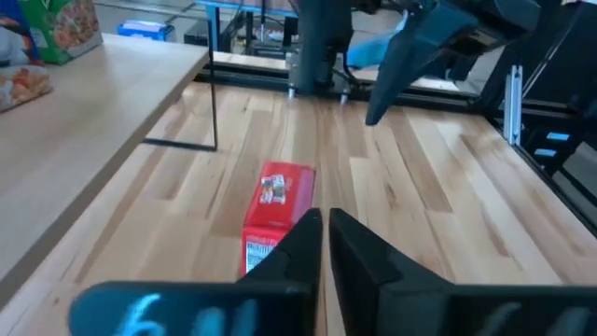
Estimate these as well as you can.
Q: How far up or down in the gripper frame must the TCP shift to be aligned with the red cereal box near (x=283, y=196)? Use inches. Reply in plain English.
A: The TCP, moving up or down in the gripper frame to center on the red cereal box near (x=283, y=196), needs to go 1.3 inches down.
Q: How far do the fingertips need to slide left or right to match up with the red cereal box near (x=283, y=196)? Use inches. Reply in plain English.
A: Taken left-right from the claw, the red cereal box near (x=283, y=196) is located 0.9 inches left.
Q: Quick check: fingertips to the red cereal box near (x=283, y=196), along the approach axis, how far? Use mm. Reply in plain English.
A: The forward offset of the red cereal box near (x=283, y=196) from the gripper's fingertips along the approach axis is 94 millimeters.
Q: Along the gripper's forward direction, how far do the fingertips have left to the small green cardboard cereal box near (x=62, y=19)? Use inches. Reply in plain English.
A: The forward distance from the fingertips along the gripper's pointing direction to the small green cardboard cereal box near (x=62, y=19) is 8.1 inches.
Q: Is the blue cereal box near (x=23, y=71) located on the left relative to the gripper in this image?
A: Yes.
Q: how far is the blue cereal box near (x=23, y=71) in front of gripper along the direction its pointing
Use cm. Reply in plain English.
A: Along the tool axis, the blue cereal box near (x=23, y=71) sits beyond the tool tip by 13.0 centimeters.
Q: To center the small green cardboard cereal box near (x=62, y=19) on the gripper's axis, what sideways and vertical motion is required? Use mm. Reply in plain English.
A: In the tool frame, pointing the fingers straight at the small green cardboard cereal box near (x=62, y=19) calls for a shift of 227 millimeters left and 93 millimeters up.
